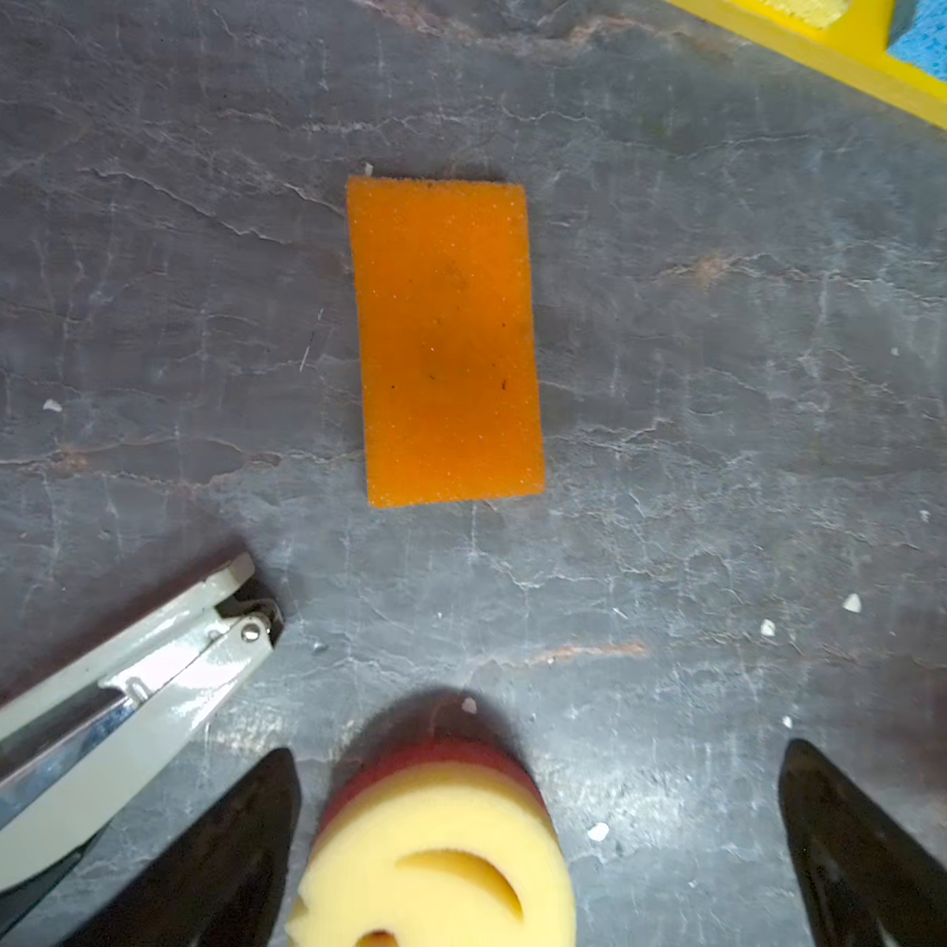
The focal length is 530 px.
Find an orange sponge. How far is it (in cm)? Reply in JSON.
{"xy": [437, 234], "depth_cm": 20.4}
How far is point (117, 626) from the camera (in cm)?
19.7
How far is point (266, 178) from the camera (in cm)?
21.0
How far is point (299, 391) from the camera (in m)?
0.212
